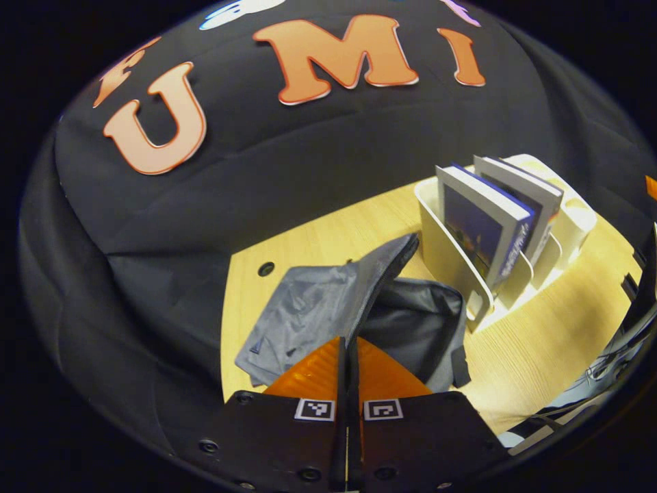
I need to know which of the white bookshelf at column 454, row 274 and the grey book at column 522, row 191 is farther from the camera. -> the white bookshelf
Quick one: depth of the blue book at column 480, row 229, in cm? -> around 22.9 cm
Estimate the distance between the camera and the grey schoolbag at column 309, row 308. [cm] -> around 38.8 cm
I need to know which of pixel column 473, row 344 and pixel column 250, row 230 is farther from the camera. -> pixel column 250, row 230
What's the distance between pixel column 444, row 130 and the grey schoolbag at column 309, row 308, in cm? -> around 70.7 cm
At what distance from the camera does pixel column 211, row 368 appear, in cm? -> around 70.4 cm
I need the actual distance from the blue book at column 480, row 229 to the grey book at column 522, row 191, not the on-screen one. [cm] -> around 10.2 cm
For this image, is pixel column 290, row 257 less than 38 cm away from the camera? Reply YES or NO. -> NO
